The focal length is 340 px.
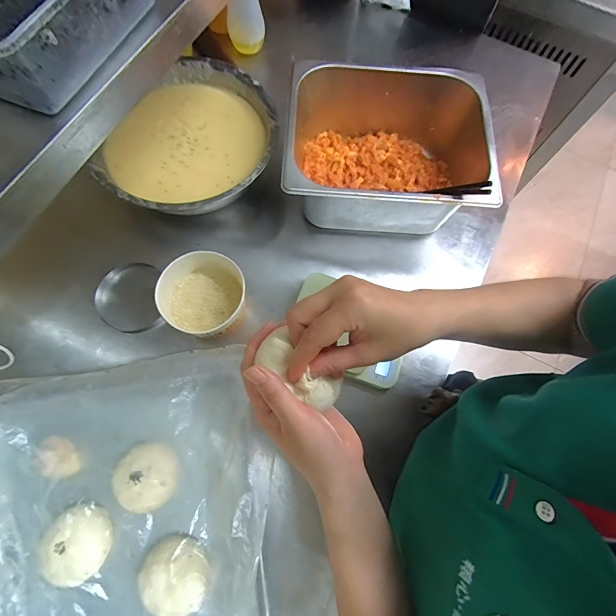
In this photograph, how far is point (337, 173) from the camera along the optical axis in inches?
25.94

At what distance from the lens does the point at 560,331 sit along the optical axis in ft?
1.115

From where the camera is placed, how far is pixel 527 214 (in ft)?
5.176

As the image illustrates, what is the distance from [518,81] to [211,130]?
707mm

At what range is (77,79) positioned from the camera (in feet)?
1.095

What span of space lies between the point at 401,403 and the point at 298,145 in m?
0.487

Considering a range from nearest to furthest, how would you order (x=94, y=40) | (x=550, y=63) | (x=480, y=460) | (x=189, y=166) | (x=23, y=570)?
(x=480, y=460) → (x=94, y=40) → (x=23, y=570) → (x=189, y=166) → (x=550, y=63)

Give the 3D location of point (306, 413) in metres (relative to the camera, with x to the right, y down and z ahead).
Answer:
(-0.001, 0.081, 0.262)

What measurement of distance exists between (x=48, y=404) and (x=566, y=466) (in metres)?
0.573

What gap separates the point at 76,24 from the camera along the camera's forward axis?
316mm

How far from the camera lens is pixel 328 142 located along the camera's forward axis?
0.678m

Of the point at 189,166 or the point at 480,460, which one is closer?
the point at 480,460

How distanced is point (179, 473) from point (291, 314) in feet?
1.155

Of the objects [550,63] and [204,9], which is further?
[550,63]

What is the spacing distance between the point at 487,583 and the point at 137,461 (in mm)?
436

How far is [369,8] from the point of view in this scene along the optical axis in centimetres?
87.7

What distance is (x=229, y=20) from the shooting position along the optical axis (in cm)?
74.7

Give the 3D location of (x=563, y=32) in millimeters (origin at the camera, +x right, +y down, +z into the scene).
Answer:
(598, -642, 806)

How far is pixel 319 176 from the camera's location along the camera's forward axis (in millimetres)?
656

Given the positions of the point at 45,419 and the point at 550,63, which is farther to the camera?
the point at 550,63

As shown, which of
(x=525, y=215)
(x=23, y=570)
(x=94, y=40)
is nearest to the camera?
(x=94, y=40)

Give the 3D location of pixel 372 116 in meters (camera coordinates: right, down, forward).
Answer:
(0.127, -0.372, 0.675)

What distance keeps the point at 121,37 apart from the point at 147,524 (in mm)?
581
